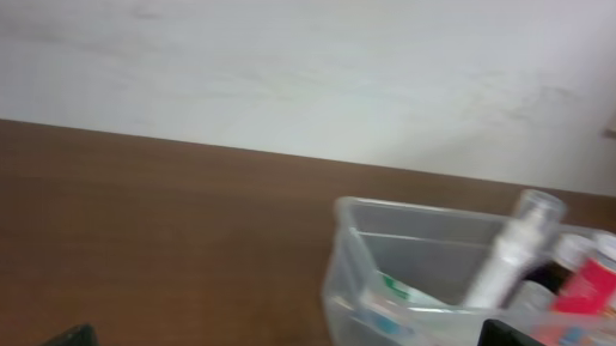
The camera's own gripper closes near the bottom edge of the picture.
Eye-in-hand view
For the fingertips to be even with the container seen at [419, 244], the arm must advance 24.4 centimetres.
Compared with the fingertips, the container seen at [419, 244] sits off to the side by 12.1 centimetres to the right.
